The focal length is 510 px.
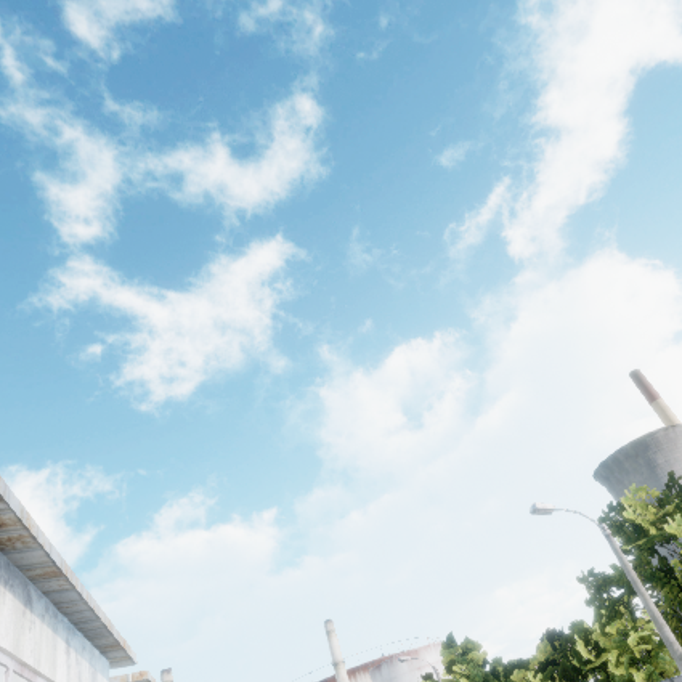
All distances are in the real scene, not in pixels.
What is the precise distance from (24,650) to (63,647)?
160 centimetres

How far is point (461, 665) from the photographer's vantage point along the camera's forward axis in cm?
3681

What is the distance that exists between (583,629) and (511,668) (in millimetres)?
6359

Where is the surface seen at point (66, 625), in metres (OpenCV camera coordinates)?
(-4.09, 4.37, 7.85)

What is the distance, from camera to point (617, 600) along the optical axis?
58.2 feet

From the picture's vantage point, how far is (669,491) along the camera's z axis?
19.7 metres

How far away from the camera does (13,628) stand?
5993 millimetres

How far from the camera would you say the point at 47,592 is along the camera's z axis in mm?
7106

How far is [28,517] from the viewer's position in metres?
5.87

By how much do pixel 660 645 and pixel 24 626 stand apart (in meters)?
22.6

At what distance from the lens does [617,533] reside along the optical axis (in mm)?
21272

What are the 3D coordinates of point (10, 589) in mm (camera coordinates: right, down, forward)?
(-3762, 2937, 6122)

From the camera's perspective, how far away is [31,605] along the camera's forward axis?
664 centimetres

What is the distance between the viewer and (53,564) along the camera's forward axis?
21.4 ft

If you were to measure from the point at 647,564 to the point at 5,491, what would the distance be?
25.6 metres

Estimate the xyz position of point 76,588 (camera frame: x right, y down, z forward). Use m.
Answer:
(-3.57, 3.46, 7.16)
